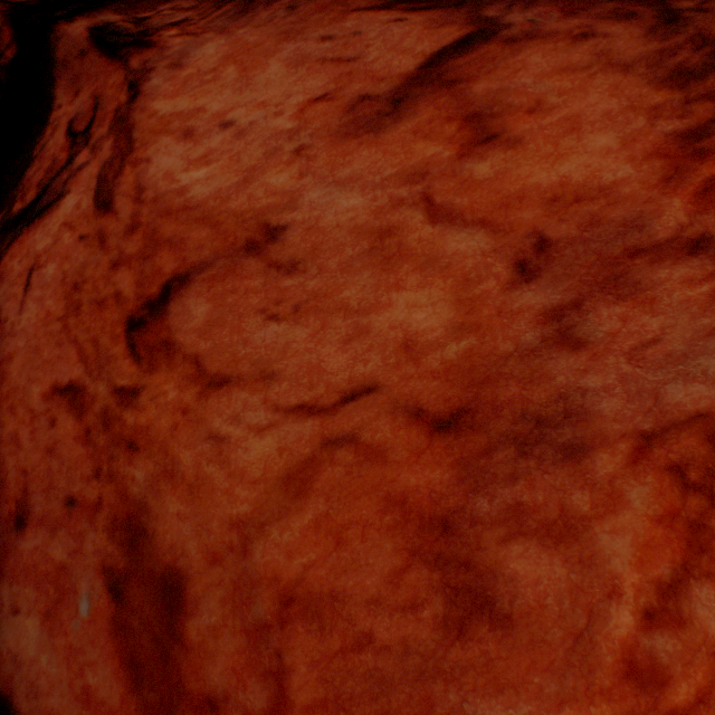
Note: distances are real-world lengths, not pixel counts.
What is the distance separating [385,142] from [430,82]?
24.4 inches

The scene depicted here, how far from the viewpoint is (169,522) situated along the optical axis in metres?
2.14

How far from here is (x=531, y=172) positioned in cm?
222

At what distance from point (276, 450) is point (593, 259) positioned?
80.5 inches

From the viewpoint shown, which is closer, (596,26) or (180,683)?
(180,683)

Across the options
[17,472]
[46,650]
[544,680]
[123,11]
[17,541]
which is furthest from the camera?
[123,11]

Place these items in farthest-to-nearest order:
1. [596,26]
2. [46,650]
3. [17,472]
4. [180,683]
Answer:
1. [17,472]
2. [596,26]
3. [46,650]
4. [180,683]

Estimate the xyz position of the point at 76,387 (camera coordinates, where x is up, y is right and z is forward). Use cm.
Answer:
(-23, -222, 282)

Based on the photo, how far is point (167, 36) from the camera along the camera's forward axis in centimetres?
383

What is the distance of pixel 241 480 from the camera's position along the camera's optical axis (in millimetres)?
2004

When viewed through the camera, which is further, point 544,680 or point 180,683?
point 180,683

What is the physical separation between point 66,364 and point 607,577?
12.6 feet

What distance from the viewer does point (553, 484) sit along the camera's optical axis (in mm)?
1651

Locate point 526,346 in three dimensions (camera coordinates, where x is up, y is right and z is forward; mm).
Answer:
(56, 891, 1883)

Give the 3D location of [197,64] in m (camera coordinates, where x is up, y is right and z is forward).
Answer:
(2.87, -1.57, 3.50)

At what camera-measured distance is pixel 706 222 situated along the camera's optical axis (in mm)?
1877

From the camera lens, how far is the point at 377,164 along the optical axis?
2.54 m

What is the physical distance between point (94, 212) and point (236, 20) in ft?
8.04

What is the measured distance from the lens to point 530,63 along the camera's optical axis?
2.52 meters

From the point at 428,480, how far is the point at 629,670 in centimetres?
104

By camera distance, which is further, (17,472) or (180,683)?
(17,472)

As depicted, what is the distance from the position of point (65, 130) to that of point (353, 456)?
5.15m

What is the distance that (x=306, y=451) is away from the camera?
6.48ft
